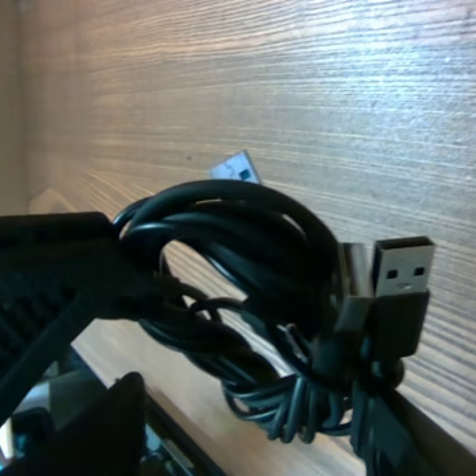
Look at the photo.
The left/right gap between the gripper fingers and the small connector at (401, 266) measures 28 mm right.
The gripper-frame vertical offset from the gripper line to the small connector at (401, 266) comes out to 32 mm up.
